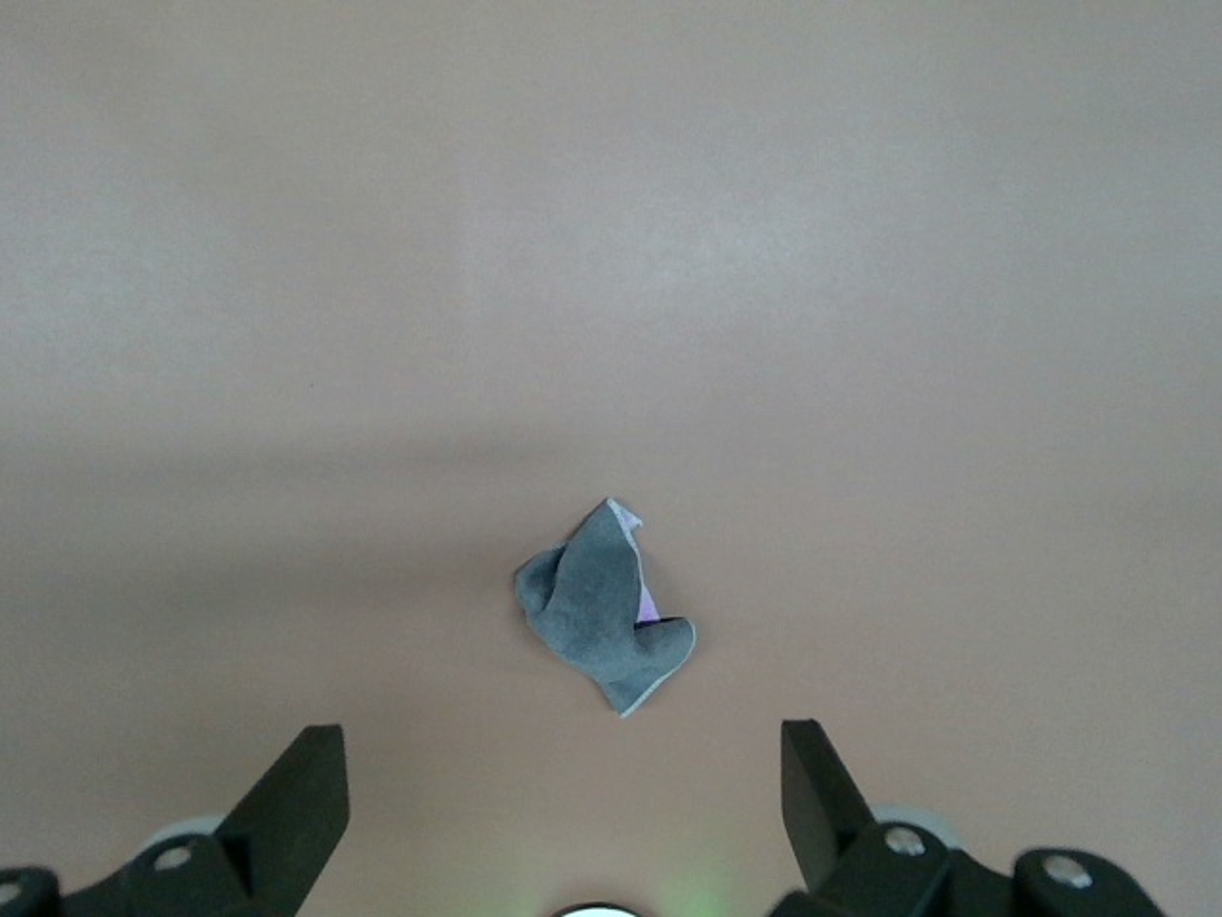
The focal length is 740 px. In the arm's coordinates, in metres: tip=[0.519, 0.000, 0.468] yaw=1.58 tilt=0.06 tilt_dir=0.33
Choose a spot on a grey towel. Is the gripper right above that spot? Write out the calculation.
Grey towel: at (583, 593)
Where the gripper would land: (587, 437)
Error right in the picture ≈ -0.005 m
Error up in the picture ≈ -0.122 m
Picture right, in the arm's axes = (cos(yaw), sin(yaw)) = (cos(1.58), sin(1.58)) = (-0.009, 1.000)
Picture up, in the arm's axes = (-sin(yaw), cos(yaw)) = (-1.000, -0.009)
Move = error right · picture right + error up · picture up = -0.005 · (-0.009, 1.000) + (-0.122) · (-1.000, -0.009) = (0.122, -0.004) m
New position = tip + move = (0.519, 0.000) + (0.122, -0.004) = (0.641, -0.004) m
Distance to move = √(0.122² + (-0.004)²) = 0.122 m
Lined up (within 0.02 m)? 0.122 ≥ 0.02, so no
